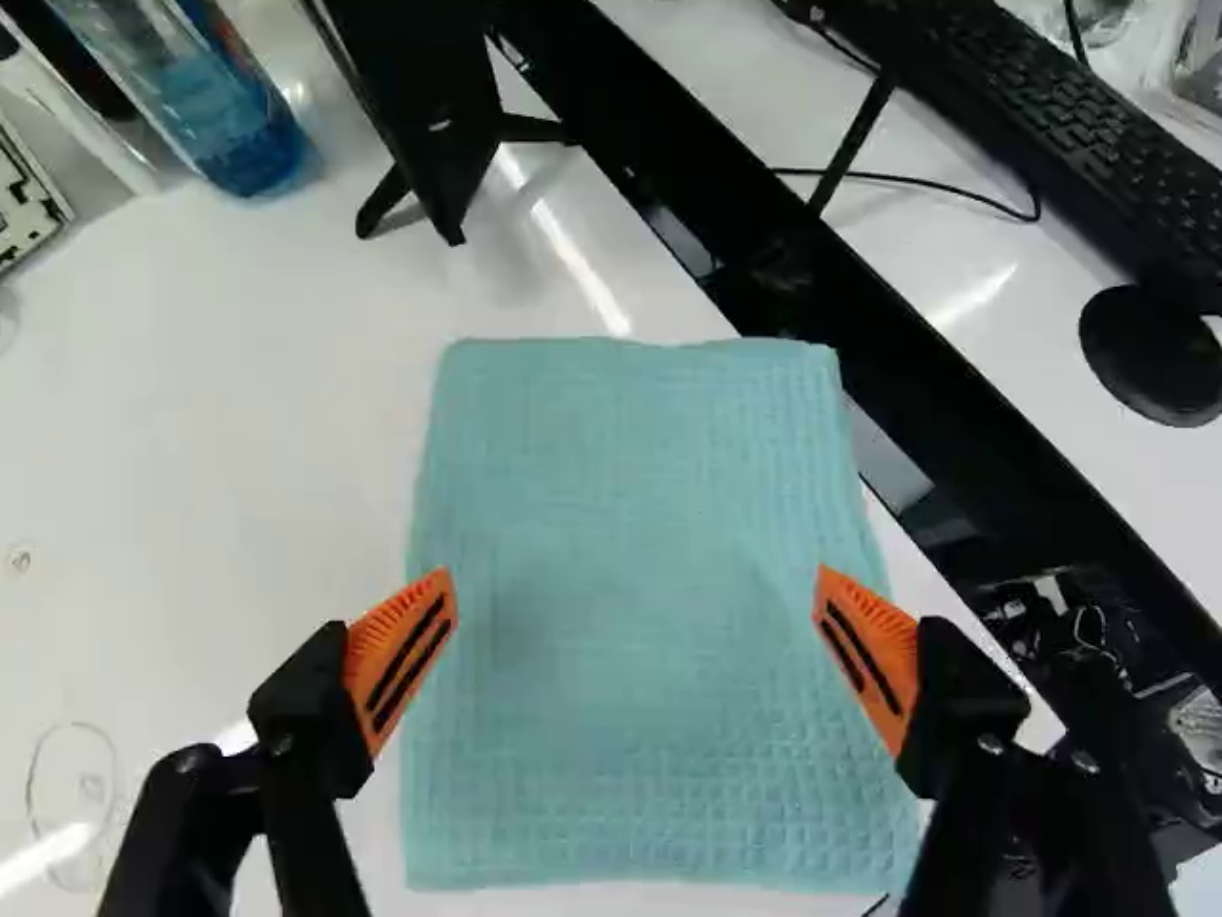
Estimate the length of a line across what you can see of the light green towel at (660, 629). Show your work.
True size: about 23.4 cm
Endpoints: (658, 877), (663, 348)
Apparent size = sqrt((663 - 658)^2 + (877 - 348)^2) = 529 px
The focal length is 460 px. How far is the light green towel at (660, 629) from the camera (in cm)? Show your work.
Distance from the camera = focal length * true size / apparent size = 460 * 23.4 / 529 = 20.3 cm
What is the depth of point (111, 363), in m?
0.256
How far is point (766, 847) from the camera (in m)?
0.178
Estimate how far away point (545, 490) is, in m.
0.222
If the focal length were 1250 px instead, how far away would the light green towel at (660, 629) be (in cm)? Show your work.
Distance from the camera = focal length * true size / apparent size = 1250 * 23.4 / 529 = 55.3 cm
